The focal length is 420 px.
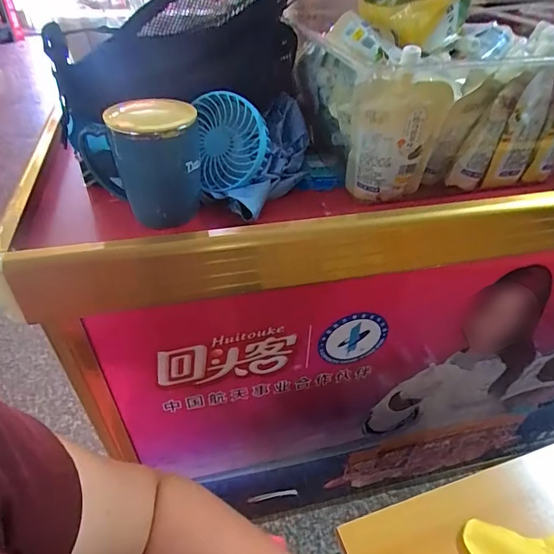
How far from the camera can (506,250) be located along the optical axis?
0.455m

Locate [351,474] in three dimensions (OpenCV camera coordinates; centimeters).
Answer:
(14.0, 37.1, 79.3)

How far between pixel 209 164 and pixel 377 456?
0.594 meters

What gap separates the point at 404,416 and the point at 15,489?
0.598 m

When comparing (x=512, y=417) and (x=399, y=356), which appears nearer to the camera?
(x=399, y=356)

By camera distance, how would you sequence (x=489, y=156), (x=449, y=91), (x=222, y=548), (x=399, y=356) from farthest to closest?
1. (x=399, y=356)
2. (x=489, y=156)
3. (x=449, y=91)
4. (x=222, y=548)

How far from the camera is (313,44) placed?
1.683ft

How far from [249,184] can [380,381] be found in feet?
1.114

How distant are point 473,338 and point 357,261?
0.894 feet

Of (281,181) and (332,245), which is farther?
(281,181)

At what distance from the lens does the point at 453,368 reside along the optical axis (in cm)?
62.0

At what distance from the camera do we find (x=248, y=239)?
38.1 centimetres

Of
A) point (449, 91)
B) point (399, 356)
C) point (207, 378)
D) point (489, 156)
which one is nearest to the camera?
point (449, 91)

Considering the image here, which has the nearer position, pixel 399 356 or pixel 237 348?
pixel 237 348

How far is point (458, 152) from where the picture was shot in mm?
458

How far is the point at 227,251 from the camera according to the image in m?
0.380

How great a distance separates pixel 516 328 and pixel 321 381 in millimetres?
281

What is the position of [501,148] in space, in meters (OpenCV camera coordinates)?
(0.239, -0.137, 0.449)

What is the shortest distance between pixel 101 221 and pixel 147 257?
141mm

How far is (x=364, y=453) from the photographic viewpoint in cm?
74.2

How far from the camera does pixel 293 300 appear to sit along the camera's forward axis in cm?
44.4

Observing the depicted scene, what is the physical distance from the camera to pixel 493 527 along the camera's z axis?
398mm

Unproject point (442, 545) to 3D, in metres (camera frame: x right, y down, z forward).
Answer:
(0.153, 0.248, 0.390)
